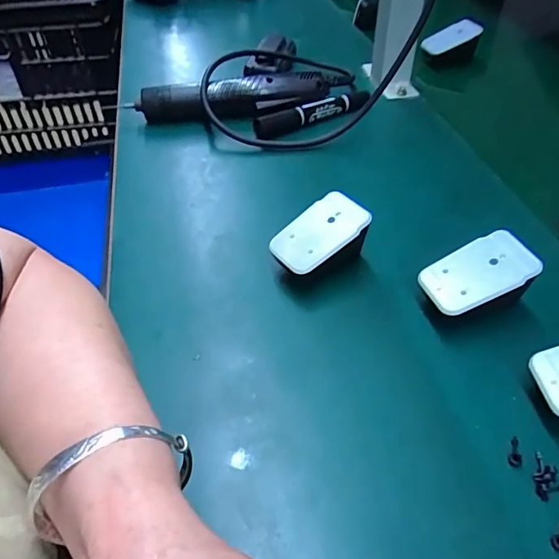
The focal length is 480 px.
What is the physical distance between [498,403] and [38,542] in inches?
9.58

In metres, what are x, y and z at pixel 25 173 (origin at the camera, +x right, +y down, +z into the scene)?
(-0.474, -0.197, 0.898)

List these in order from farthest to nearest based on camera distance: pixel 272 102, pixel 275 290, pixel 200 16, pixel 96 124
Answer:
pixel 96 124 > pixel 200 16 > pixel 272 102 > pixel 275 290

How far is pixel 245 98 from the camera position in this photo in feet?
1.661

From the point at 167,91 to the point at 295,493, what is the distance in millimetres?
414

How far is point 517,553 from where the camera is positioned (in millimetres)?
227

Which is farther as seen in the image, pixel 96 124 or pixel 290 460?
pixel 96 124

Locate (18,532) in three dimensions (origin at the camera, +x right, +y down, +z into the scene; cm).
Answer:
(-10.2, 9.8, 18.7)

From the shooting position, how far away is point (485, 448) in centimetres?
26.2

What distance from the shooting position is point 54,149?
898 mm

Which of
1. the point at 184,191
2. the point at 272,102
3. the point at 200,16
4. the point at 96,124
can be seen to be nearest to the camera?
the point at 184,191

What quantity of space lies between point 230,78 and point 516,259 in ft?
1.150

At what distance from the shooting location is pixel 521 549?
228 millimetres

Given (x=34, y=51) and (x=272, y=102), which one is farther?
(x=34, y=51)

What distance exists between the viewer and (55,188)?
89.5 centimetres

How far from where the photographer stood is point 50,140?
924mm

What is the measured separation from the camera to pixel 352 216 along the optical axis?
0.334 metres

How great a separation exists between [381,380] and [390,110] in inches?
13.19

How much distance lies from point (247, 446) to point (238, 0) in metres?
0.753

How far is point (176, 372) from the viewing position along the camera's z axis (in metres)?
0.298

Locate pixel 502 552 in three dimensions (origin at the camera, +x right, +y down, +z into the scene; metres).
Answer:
(0.107, 0.131, 0.227)

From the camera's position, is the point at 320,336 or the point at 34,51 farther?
the point at 34,51
